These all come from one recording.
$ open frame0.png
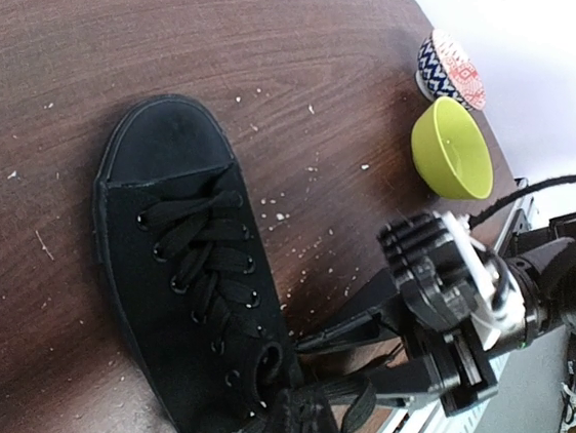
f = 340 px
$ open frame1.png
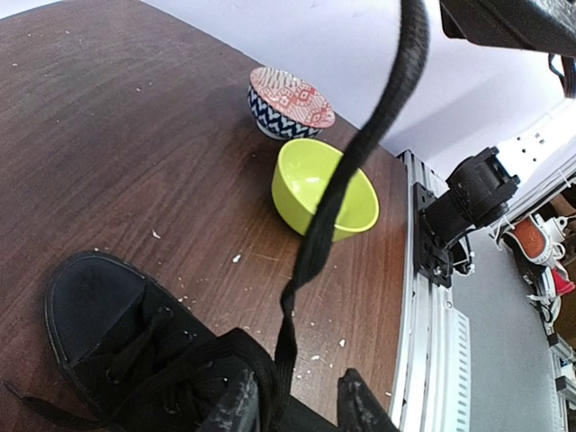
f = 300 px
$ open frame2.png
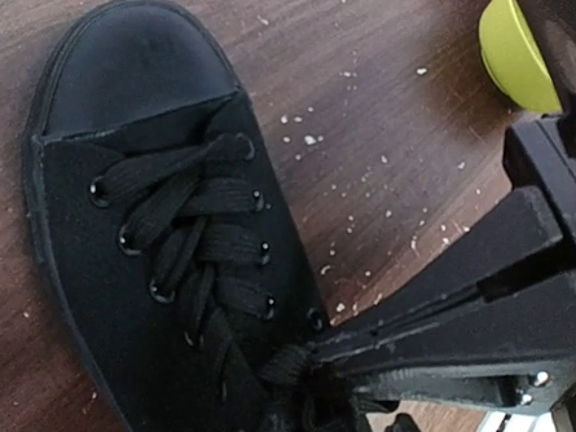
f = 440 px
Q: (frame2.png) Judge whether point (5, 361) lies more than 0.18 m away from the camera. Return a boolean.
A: false
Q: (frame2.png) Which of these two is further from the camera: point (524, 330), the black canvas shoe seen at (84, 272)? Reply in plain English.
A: From the camera's viewpoint, the farther of point (524, 330) and the black canvas shoe seen at (84, 272) is the black canvas shoe seen at (84, 272).
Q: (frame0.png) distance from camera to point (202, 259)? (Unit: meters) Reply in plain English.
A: Point (202, 259) sits 0.147 m from the camera.
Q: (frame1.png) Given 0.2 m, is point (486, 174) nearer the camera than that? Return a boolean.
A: false
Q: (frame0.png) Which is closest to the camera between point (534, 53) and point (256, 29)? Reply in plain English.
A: Of point (534, 53) and point (256, 29), the one in front from the camera's view is point (256, 29).
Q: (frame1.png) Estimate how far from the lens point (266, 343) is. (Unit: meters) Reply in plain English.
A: The camera sees point (266, 343) at a depth of 0.215 m.
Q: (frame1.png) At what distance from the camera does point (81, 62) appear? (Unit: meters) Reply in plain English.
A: Point (81, 62) has a depth from the camera of 0.273 m.
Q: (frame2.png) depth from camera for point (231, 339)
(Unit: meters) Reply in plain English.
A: As far as I can tell, point (231, 339) is 0.107 m from the camera.
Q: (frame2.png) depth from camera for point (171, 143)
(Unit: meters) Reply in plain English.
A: The z-distance from the camera to point (171, 143) is 0.127 m.
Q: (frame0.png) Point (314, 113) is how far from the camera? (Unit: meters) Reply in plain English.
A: The depth of point (314, 113) is 0.280 m.
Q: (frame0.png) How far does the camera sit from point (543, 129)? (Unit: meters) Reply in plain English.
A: Measured from the camera, point (543, 129) is 0.485 m away.
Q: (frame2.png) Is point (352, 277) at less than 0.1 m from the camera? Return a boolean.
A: false
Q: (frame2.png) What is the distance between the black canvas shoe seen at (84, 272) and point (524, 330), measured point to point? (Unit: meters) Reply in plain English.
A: In the real scene, the black canvas shoe seen at (84, 272) and point (524, 330) are separated by 0.116 m, point to point.
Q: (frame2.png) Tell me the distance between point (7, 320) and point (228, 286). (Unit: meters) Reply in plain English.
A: The actual distance between point (7, 320) and point (228, 286) is close to 0.086 m.
